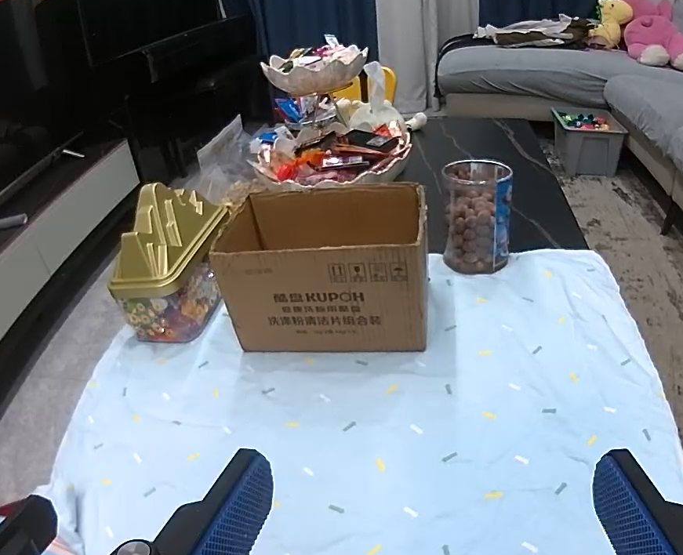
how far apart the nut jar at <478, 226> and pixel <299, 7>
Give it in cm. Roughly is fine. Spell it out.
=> two hundred forty-two centimetres
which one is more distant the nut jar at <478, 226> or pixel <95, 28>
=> pixel <95, 28>
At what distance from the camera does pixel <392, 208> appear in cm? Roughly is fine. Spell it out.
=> sixty-one centimetres
